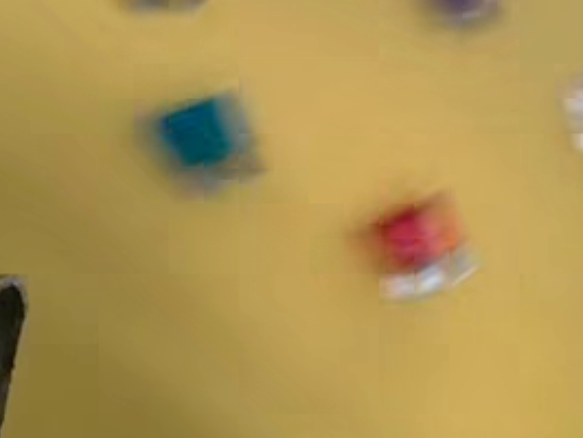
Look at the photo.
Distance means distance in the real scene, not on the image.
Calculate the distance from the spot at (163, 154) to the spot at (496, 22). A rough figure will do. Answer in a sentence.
The Euclidean distance from the spot at (163, 154) to the spot at (496, 22) measures 11 cm.
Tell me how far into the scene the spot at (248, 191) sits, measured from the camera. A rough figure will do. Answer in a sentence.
The spot at (248, 191) has a depth from the camera of 19 cm.
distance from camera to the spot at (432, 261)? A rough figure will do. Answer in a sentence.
Measured from the camera, the spot at (432, 261) is 20 cm away.
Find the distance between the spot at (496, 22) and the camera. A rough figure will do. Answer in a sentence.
In camera coordinates, the spot at (496, 22) has a depth of 24 cm.
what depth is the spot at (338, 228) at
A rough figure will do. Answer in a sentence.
Relative to the camera, the spot at (338, 228) sits at a depth of 19 cm.
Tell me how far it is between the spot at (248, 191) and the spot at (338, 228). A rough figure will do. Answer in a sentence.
As the crow flies, the spot at (248, 191) to the spot at (338, 228) is 2 cm.
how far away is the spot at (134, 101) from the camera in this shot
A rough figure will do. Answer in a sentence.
The camera sees the spot at (134, 101) at a depth of 18 cm.
